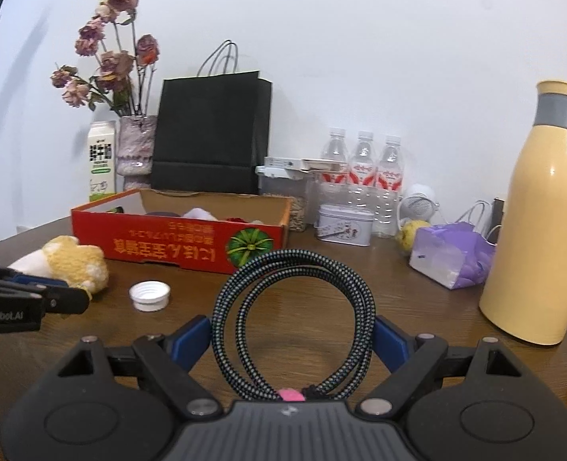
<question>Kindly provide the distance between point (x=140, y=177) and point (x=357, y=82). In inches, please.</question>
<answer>Around 21.8 inches, point to point.</answer>
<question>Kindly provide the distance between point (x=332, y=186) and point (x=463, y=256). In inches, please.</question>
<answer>Around 12.6 inches, point to point.</answer>
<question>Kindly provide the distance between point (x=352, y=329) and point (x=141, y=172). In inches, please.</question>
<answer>Around 23.3 inches, point to point.</answer>
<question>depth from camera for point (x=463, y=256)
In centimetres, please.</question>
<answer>Roughly 36.4 centimetres.</answer>
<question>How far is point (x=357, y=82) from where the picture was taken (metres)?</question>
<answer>Approximately 0.601 metres.</answer>
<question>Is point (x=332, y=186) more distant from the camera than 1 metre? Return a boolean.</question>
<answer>False</answer>
